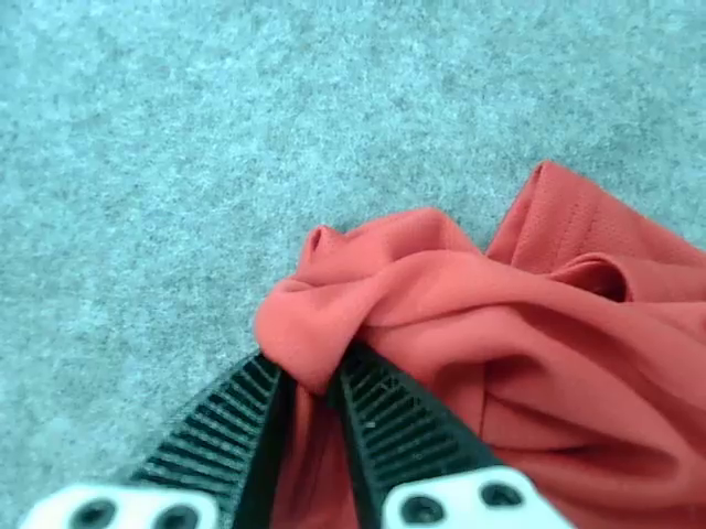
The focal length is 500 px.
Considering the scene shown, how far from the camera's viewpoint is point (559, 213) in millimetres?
135

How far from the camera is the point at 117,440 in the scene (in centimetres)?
14.2

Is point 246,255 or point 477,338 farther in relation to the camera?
point 246,255

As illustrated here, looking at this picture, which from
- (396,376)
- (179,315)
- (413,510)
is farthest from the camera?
(179,315)

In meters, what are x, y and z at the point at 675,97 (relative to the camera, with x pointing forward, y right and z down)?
(0.159, 0.106, -0.052)

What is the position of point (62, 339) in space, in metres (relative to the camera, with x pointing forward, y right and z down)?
(0.147, -0.081, 0.023)

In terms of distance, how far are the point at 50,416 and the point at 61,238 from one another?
0.169 ft

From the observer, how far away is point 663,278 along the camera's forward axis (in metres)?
0.126

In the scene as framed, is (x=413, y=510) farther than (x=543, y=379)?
No

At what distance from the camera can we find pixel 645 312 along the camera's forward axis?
0.119 metres

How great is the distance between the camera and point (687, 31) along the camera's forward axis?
0.163 meters

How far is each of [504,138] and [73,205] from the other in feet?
0.439

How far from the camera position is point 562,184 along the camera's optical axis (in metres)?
0.136

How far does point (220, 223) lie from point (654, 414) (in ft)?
0.404

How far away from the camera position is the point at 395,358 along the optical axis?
0.121 metres

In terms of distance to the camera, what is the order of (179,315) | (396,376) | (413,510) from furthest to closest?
(179,315) > (396,376) > (413,510)

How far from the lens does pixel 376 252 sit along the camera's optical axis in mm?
127

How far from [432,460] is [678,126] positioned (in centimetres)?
13.9

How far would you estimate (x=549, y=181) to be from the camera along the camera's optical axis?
5.37 inches

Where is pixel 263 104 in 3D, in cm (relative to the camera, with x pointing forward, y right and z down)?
(15.8, -2.4, -4.9)

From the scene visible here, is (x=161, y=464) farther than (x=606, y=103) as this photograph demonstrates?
No

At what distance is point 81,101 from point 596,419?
16.9 cm

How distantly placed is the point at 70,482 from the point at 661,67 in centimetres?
21.8
